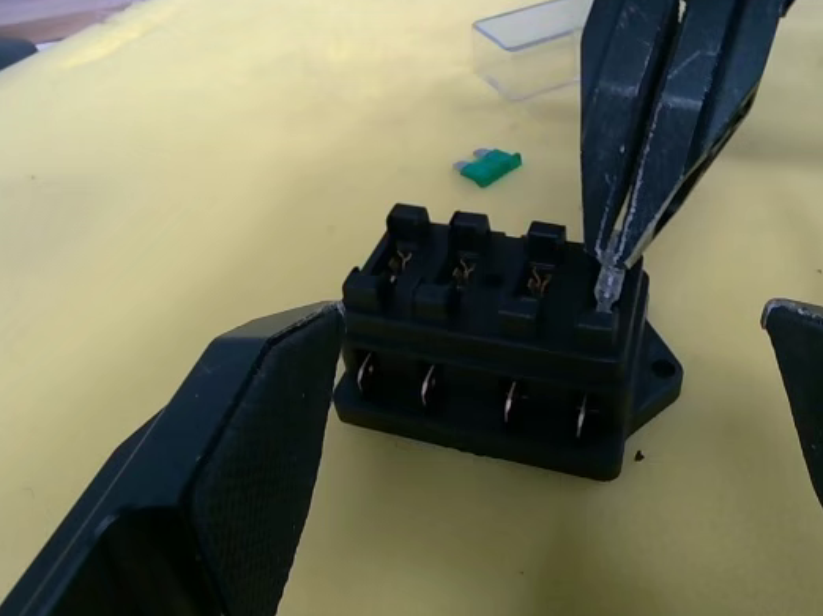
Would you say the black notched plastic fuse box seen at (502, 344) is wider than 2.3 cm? Yes
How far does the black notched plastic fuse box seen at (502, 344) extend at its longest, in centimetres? 7.6 cm.
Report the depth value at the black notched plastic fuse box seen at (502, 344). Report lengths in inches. 4.8 in, roughly.
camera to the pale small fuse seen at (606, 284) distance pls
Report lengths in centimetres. Depth: 11.9 cm.
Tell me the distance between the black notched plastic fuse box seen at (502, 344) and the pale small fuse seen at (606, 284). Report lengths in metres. I'd say 0.023 m.
